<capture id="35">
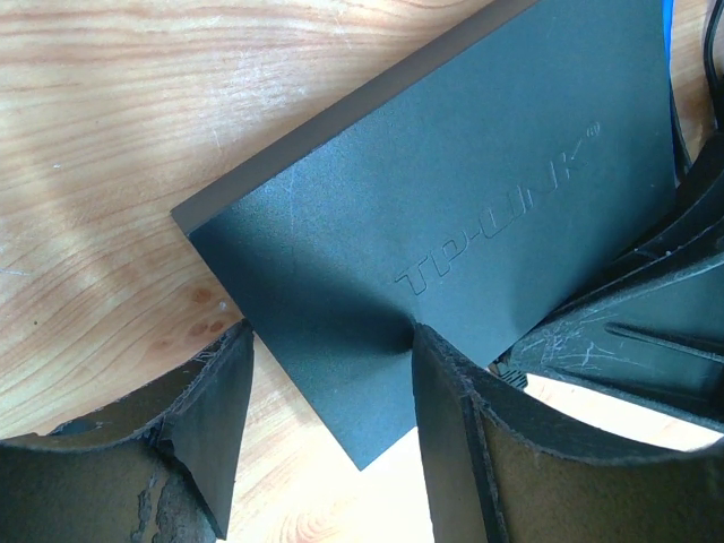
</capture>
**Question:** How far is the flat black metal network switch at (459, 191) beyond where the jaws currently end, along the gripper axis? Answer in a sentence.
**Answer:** The flat black metal network switch at (459, 191) lies ahead of the gripper tips, along the gripper axis, by 1.1in.

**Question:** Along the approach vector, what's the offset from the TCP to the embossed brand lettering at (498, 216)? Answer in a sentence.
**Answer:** The approach-axis offset between the TCP and the embossed brand lettering at (498, 216) is 1.1in.

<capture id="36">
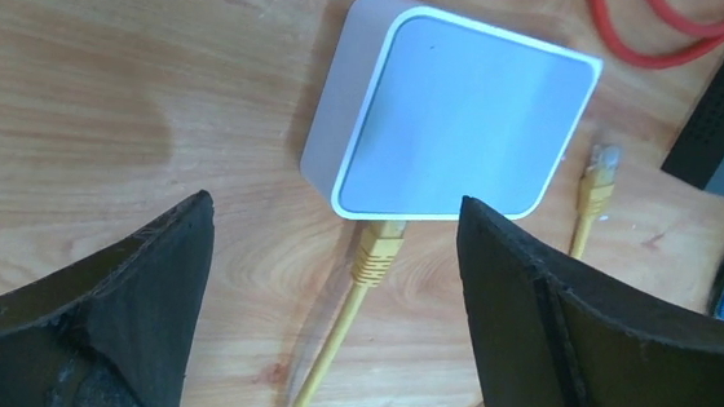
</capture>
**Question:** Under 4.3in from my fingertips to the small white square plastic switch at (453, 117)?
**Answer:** yes

